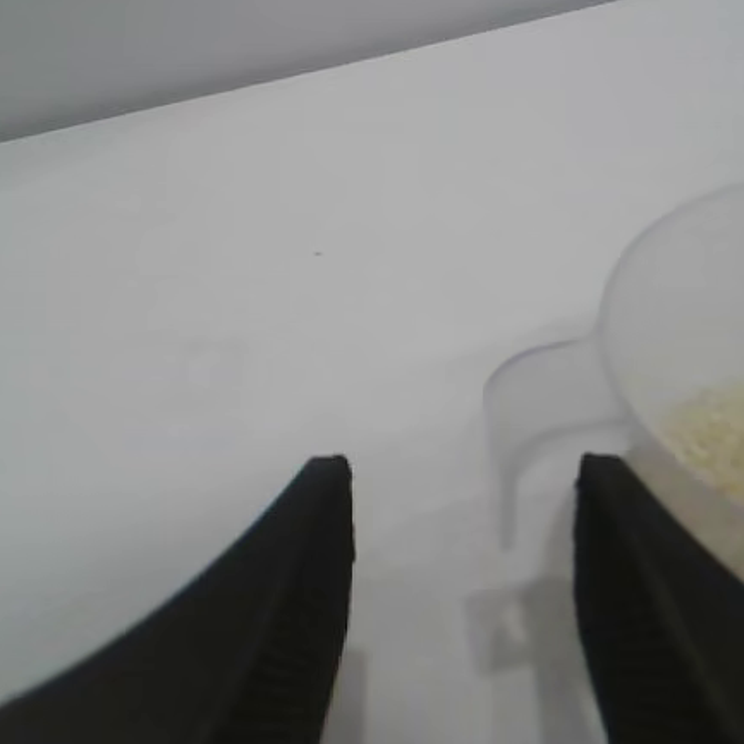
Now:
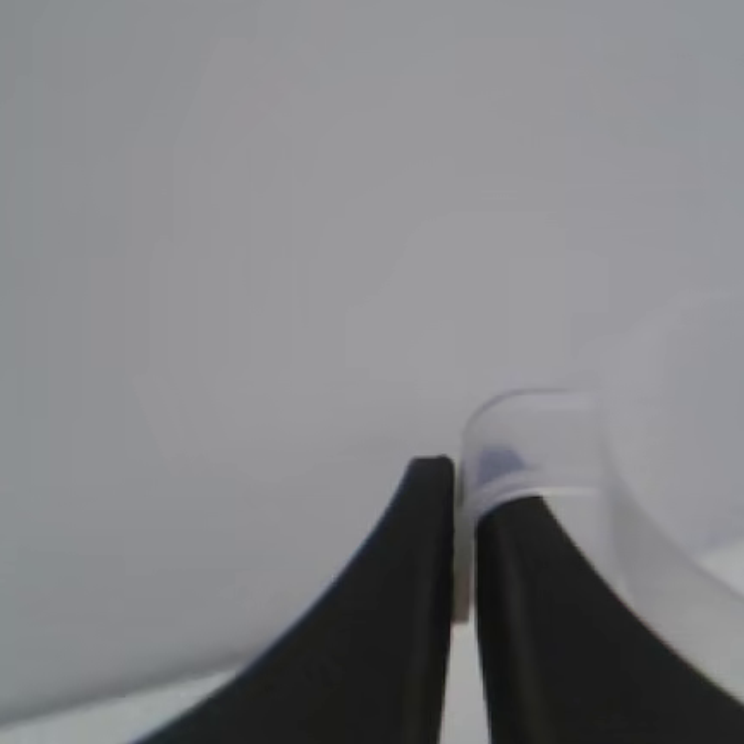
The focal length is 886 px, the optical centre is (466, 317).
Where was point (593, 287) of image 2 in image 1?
out of view
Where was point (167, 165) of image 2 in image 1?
out of view
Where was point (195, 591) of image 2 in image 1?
[141, 10]
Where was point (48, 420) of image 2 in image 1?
out of view
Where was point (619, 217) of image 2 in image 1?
out of view
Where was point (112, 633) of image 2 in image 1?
[60, 45]
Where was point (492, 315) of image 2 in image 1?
out of view
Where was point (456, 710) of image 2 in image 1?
[405, 100]
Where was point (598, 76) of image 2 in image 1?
out of view
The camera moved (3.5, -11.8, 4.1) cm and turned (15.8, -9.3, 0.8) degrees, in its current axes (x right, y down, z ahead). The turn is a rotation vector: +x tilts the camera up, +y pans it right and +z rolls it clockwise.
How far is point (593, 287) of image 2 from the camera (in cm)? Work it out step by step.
Same point in image 1: out of view, so can't triangulate
Depth: about 34.2 cm
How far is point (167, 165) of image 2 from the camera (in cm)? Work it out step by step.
Same point in image 1: out of view, so can't triangulate
Depth: about 30.1 cm
